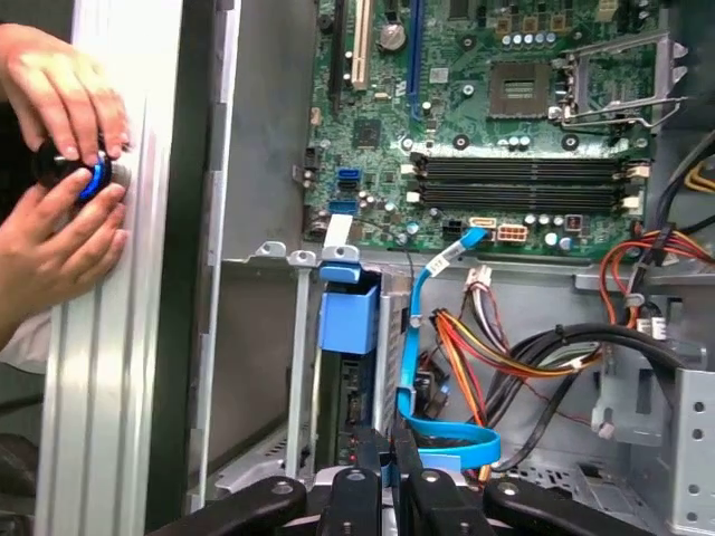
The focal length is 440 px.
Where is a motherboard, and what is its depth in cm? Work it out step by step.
Position in the image: (499, 116)
Edges: (311, 131), (654, 131)
Size in pixels = 654 - 311 = 343 px
Physical size ≈ 24.5 cm
Distance = focal length × physical size / size in pixels = 440 × 24.5 / 343 = 31.4 cm
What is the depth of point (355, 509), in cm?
9.3
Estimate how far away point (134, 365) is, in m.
0.412
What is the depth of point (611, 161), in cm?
29.5
